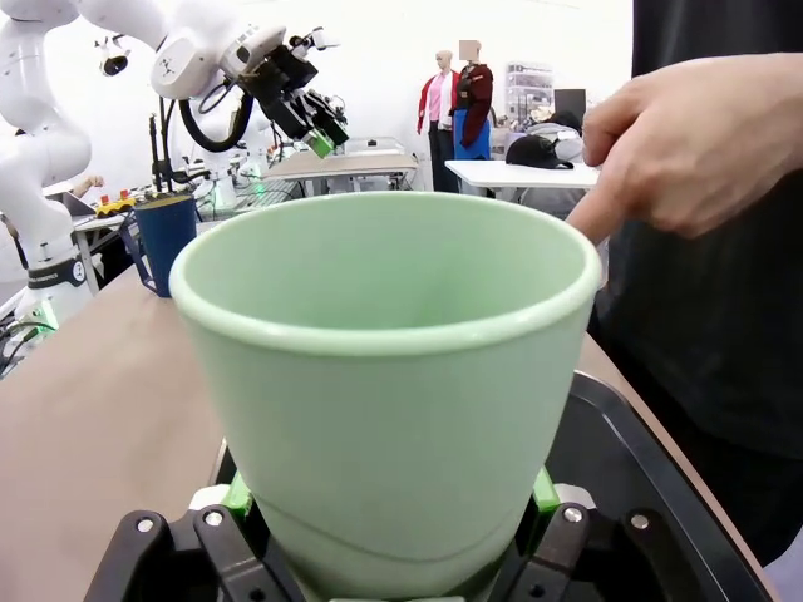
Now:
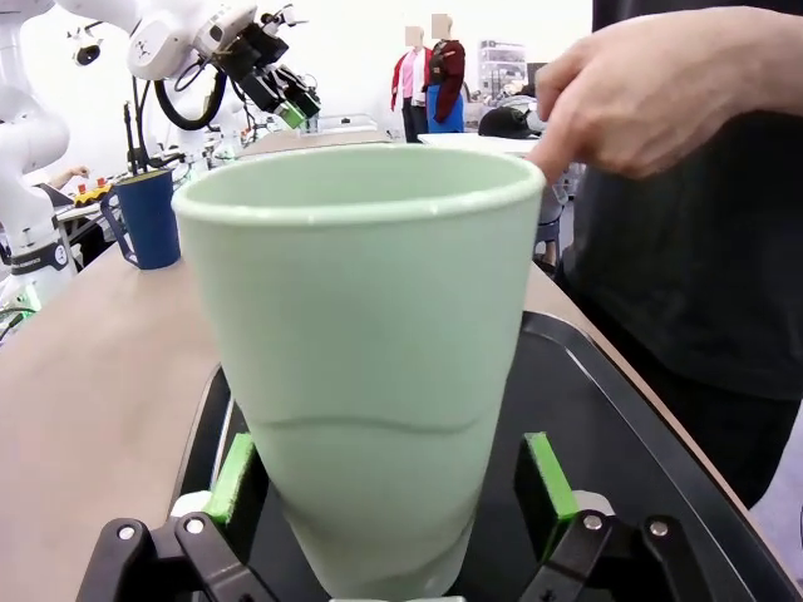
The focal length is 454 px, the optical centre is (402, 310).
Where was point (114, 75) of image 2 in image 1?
[142, 87]
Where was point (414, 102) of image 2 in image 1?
[441, 125]
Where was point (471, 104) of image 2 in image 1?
[497, 129]
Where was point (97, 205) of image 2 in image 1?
[119, 218]
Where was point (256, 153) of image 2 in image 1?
[282, 174]
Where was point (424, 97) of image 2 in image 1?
[451, 121]
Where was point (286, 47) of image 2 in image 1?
[315, 71]
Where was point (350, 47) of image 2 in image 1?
[378, 68]
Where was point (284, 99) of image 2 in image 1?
[312, 127]
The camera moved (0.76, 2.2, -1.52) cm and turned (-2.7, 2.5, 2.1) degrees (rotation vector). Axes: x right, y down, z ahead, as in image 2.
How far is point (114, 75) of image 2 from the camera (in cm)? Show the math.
Same point in image 1: (142, 87)
Lens distortion: too large to triangulate
Depth ≈ 322.0 cm
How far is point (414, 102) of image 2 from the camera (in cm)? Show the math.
Same point in image 1: (441, 125)
Lens distortion: too large to triangulate
Depth ≈ 380.2 cm
